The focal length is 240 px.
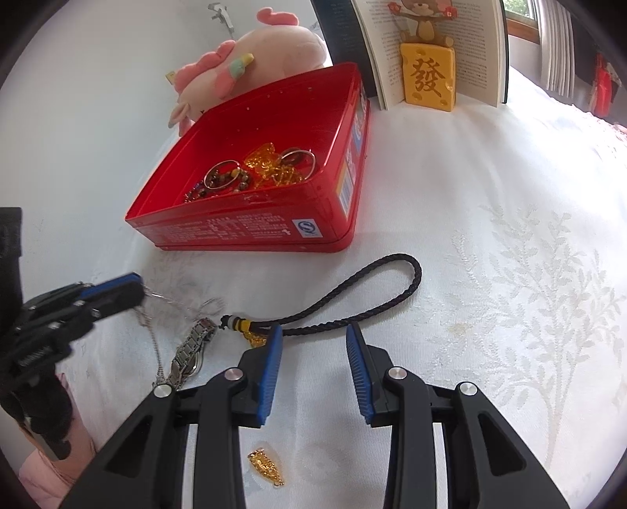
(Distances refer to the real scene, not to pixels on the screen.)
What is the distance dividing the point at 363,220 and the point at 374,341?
0.297 ft

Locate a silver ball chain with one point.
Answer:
[156, 345]

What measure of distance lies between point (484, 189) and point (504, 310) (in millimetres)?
102

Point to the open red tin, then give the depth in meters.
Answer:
(234, 229), 0.175 meters

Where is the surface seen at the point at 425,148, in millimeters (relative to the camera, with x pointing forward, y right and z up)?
(193, 109, 114)

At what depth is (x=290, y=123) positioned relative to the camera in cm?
30.2

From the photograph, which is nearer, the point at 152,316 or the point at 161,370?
the point at 161,370

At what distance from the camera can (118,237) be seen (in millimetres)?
371

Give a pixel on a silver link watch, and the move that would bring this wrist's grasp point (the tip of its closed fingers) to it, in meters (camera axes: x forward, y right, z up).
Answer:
[189,349], offset (0.043, -0.103, -0.031)

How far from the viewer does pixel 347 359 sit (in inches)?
5.32

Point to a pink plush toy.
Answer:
(254, 59)

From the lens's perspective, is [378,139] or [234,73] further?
[234,73]

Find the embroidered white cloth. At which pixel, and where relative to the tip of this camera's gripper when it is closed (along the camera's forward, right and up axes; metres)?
(509, 274), offset (-0.011, 0.128, 0.031)

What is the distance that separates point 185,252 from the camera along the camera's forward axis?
0.241 m

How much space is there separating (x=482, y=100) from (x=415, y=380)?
361mm

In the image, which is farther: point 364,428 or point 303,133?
point 303,133

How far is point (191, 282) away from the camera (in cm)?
21.4

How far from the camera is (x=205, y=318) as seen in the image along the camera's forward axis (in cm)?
18.5

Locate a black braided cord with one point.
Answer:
(352,298)

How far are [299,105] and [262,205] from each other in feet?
0.771

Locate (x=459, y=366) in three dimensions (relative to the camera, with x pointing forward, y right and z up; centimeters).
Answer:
(10.9, 8.2, -5.6)

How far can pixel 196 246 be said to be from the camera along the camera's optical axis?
222mm

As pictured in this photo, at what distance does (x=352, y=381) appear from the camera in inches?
5.03
